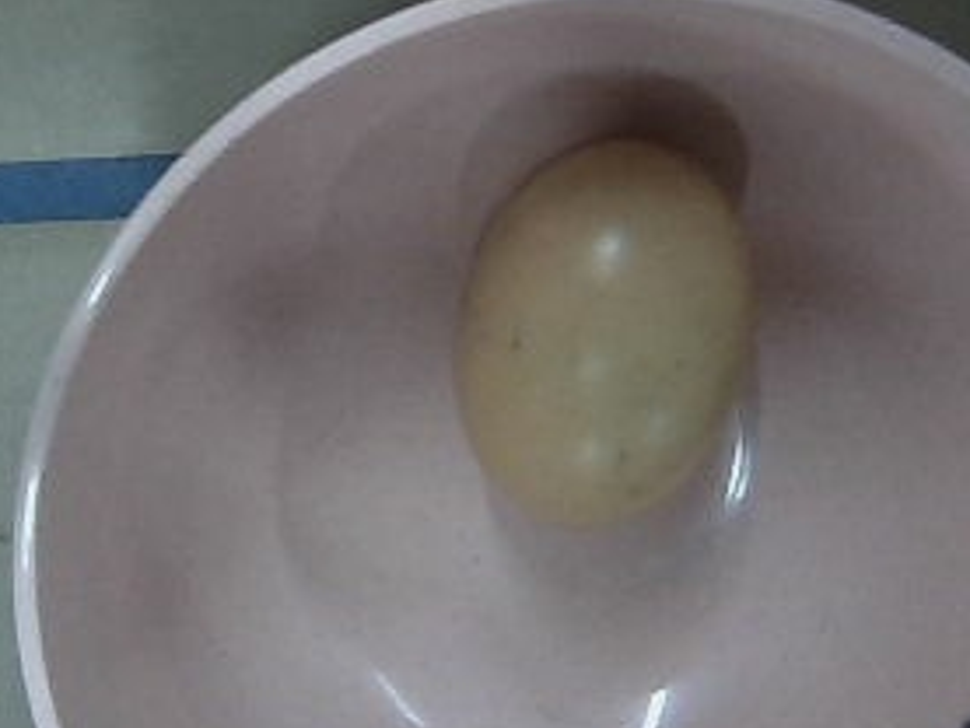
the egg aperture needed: 4.2 centimetres
